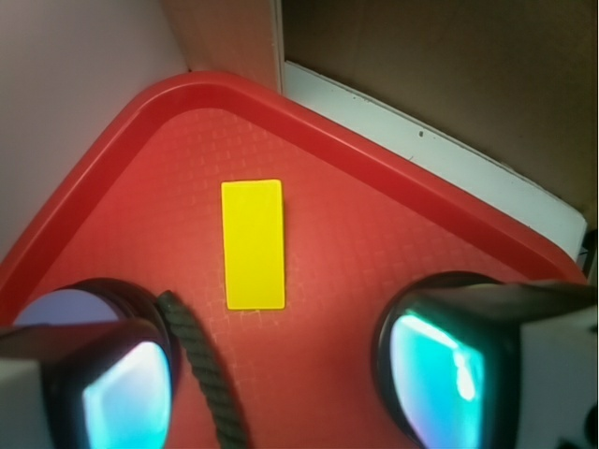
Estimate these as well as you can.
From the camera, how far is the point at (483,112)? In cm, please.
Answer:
Seen from the camera, the point at (483,112) lies at a depth of 16.5 centimetres.
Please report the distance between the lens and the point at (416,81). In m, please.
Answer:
The point at (416,81) sits 0.174 metres from the camera.
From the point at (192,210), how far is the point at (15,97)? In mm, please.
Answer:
The distance from the point at (192,210) to the point at (15,97) is 102 millimetres.
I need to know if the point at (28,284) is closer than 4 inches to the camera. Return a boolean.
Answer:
false
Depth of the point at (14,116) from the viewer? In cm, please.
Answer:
In this image, the depth of the point at (14,116) is roughly 13.6 centimetres.
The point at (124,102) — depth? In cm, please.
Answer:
The range from the camera to the point at (124,102) is 18.4 centimetres.
